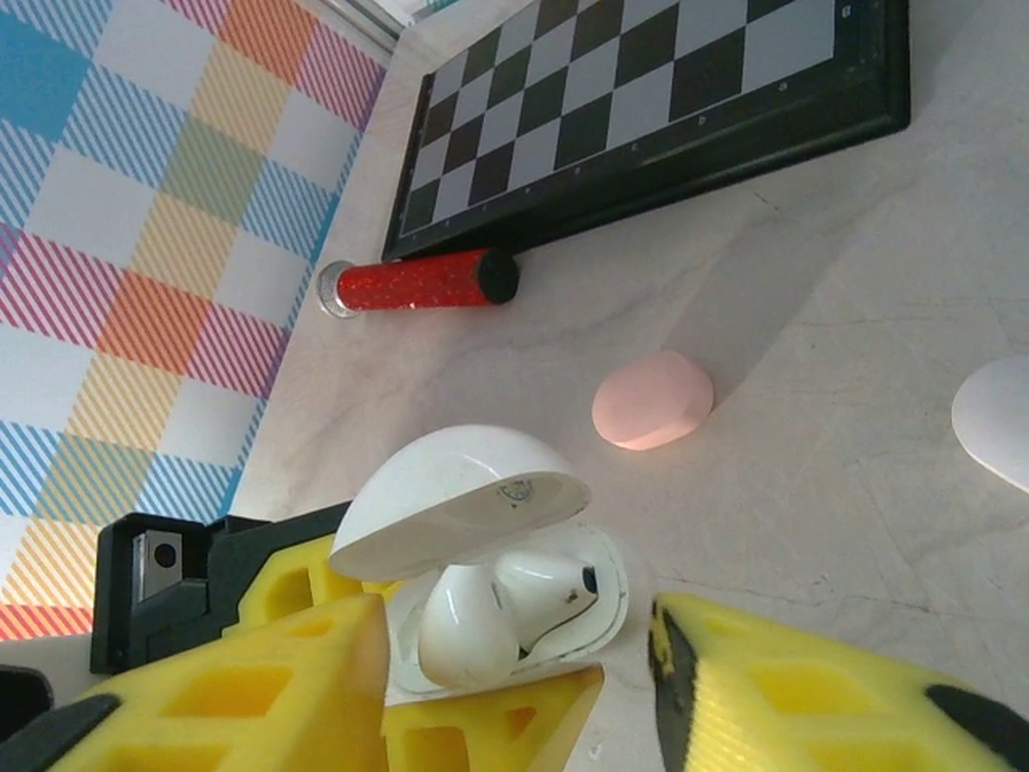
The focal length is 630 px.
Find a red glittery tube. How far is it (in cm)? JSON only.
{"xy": [422, 282], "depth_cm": 45.6}
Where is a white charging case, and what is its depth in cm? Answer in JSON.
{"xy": [459, 491], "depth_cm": 9.5}
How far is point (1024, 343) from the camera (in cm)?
22.4
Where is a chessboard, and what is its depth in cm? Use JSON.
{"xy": [643, 97], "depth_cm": 34.2}
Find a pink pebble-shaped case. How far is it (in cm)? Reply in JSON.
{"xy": [653, 399], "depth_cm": 30.1}
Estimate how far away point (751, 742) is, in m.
0.055
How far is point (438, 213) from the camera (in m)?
0.463
